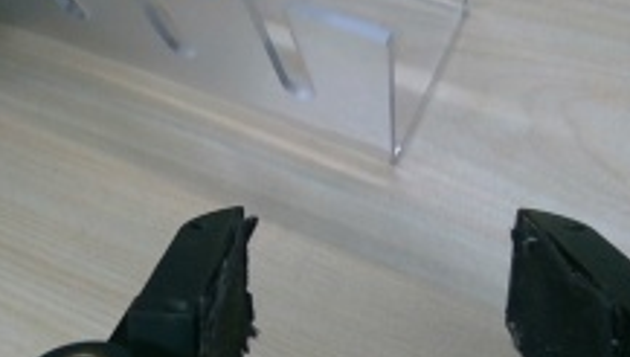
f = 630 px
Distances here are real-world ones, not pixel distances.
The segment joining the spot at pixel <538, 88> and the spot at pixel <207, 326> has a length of 0.161 m.
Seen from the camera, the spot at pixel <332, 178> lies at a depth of 0.200 m.
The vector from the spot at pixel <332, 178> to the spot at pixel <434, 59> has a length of 0.053 m.
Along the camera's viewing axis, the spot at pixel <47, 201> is 0.211 m out.
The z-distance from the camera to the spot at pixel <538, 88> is 0.204 m.
